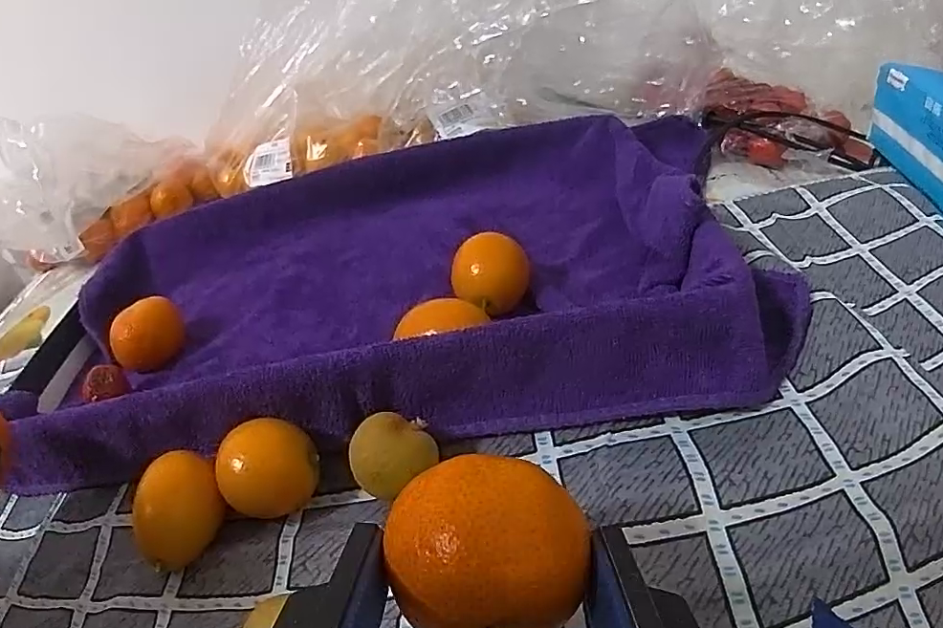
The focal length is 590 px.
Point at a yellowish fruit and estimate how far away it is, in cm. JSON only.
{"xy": [393, 449], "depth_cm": 17.0}
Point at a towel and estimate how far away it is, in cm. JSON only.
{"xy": [293, 281], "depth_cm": 29.6}
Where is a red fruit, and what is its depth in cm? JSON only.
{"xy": [106, 380], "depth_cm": 22.8}
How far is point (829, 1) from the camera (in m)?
0.310
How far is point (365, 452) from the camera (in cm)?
17.1
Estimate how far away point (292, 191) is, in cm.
33.9
